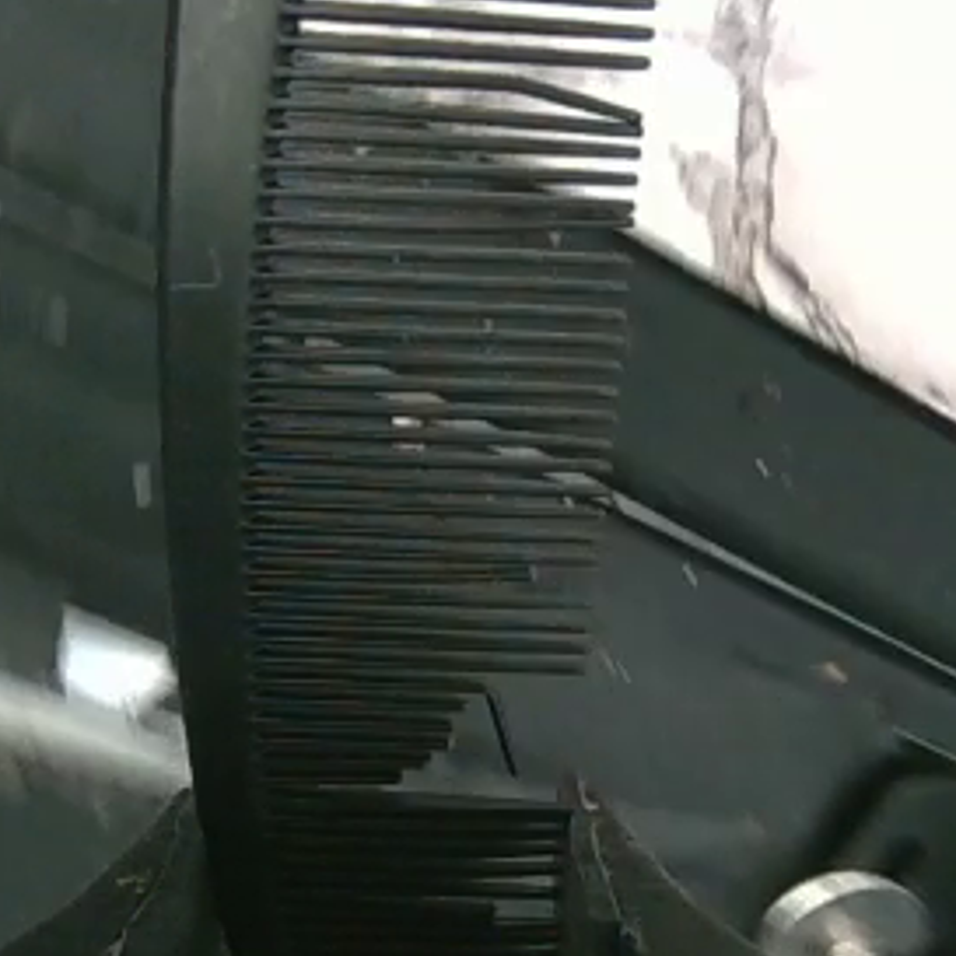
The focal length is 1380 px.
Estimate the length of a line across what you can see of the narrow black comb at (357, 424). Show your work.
Physical size ~ 3.7 cm
Endpoints: (165, 412), (609, 441)
Size in the image = sqrt((609 - 165)**2 + (441 - 412)**2) = 445 px
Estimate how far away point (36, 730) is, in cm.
20.1
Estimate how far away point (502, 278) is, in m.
0.110
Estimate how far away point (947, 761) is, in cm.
22.9
